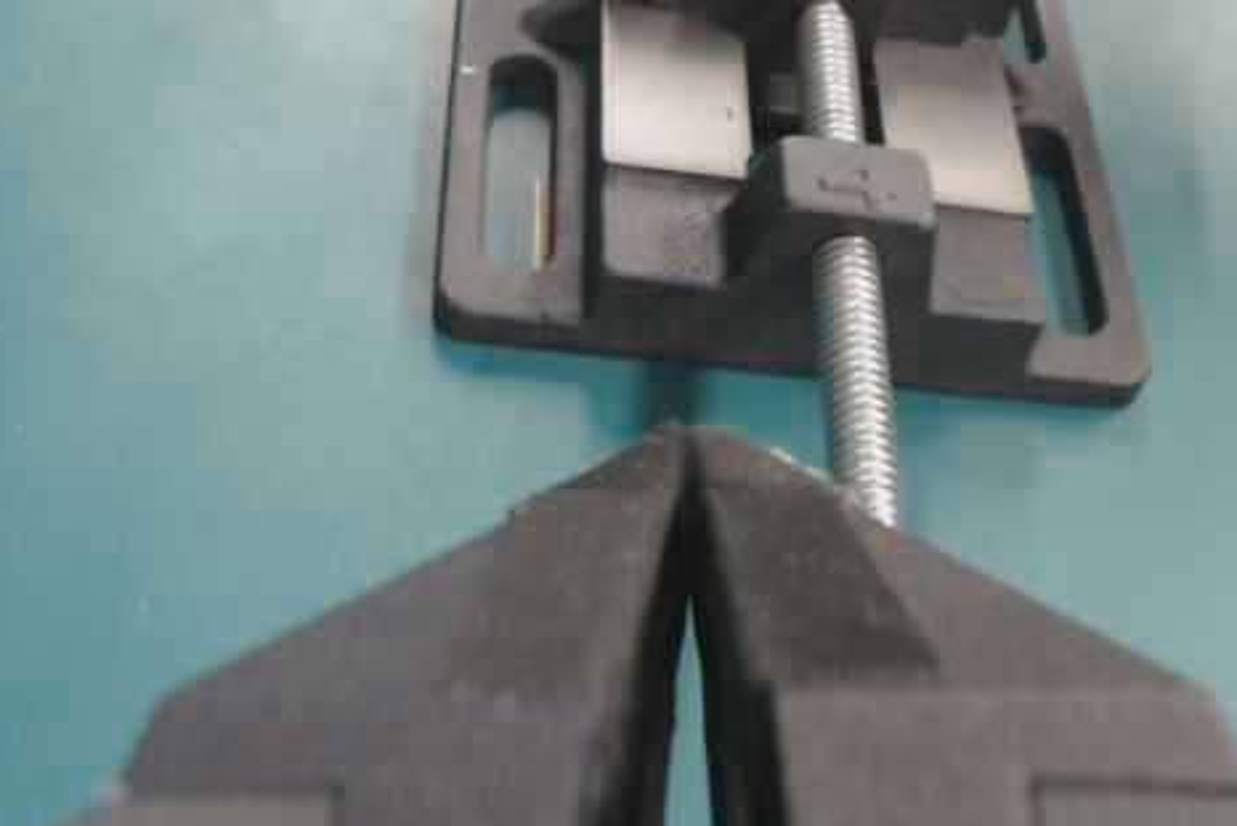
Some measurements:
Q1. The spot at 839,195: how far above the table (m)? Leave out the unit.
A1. 0.061

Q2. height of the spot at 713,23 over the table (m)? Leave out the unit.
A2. 0.029

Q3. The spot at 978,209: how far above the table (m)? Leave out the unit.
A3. 0.027

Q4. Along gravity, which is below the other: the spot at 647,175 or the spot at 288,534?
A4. spot at 288,534

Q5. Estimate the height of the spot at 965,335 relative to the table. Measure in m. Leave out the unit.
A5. 0.021

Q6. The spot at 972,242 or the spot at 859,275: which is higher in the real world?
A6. spot at 859,275

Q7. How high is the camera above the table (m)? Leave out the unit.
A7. 0.285

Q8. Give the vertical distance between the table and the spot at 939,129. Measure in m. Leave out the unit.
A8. 0.029

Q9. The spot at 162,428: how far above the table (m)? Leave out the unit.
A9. 0.000

